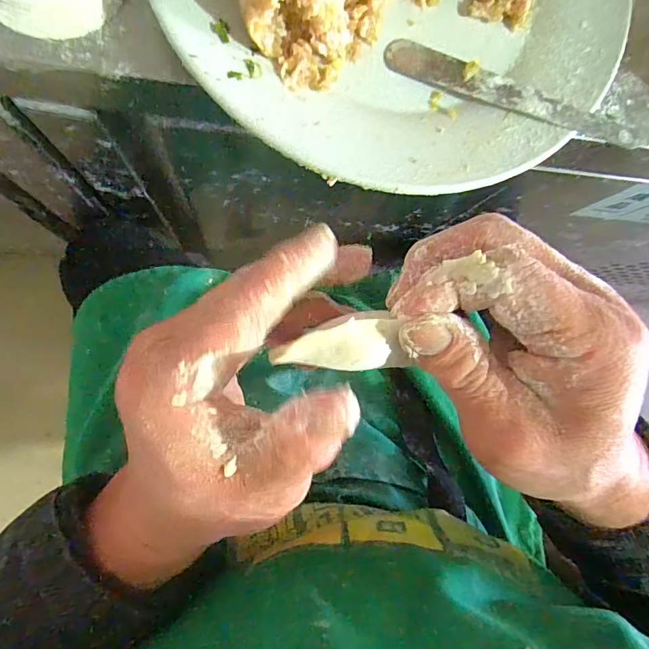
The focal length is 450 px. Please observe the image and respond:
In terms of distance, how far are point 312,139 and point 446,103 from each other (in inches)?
3.57

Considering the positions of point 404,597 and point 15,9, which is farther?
point 15,9

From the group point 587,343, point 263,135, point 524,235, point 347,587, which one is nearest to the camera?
point 587,343

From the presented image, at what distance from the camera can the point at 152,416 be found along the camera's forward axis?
15.0cm

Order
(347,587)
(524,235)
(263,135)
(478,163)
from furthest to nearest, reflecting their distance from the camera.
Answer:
(478,163), (263,135), (347,587), (524,235)

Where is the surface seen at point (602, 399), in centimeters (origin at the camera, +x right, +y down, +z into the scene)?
(9.2, 2.5, 14.9)

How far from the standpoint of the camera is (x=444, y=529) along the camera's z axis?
0.230 meters

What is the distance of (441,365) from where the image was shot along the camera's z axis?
165 millimetres

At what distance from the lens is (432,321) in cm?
15.7

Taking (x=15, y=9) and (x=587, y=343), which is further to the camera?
(x=15, y=9)

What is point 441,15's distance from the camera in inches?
10.96

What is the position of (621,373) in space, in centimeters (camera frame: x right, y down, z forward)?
(9.6, 1.6, 14.6)

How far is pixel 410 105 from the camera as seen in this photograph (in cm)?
26.8

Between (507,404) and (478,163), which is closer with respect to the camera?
(507,404)

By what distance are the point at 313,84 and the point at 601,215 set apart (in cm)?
36.7

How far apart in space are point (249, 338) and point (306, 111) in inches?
6.08

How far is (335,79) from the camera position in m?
0.259

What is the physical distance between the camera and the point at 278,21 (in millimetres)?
246

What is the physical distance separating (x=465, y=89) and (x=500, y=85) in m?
0.021

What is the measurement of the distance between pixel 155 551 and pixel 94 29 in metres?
0.276

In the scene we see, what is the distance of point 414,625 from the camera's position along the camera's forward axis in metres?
0.173

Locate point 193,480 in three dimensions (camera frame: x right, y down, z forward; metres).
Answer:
(-0.047, 0.056, 0.159)

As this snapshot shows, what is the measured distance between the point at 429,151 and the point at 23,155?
1.183ft
